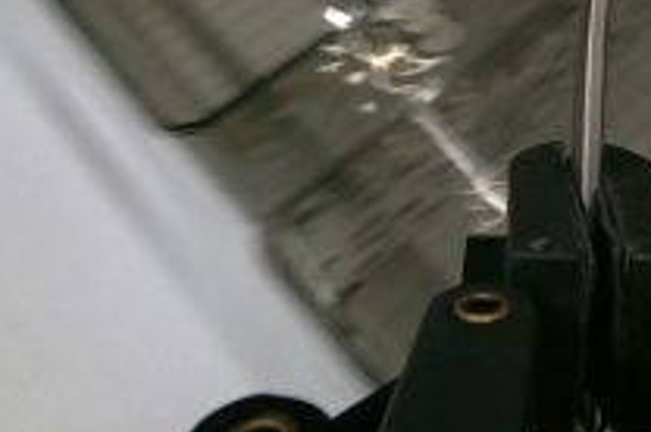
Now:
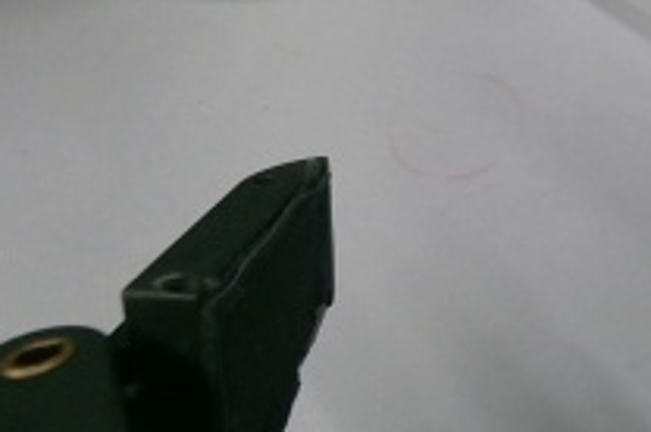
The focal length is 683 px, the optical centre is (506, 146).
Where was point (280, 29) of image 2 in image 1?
out of view
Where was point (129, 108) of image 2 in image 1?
out of view
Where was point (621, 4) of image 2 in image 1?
[158, 235]
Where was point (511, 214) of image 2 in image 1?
out of view
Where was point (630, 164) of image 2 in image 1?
out of view
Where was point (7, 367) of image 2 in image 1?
on the gripper
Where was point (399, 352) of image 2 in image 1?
out of view
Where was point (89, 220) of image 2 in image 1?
out of view
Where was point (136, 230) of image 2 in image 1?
out of view
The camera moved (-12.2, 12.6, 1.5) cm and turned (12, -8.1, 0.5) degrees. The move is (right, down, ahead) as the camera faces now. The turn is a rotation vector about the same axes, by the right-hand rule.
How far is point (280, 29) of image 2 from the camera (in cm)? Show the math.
Same point in image 1: out of view, so can't triangulate
Depth by eye ~ 23.0 cm
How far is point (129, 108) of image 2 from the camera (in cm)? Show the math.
Same point in image 1: out of view, so can't triangulate
Depth by eye ~ 21.5 cm
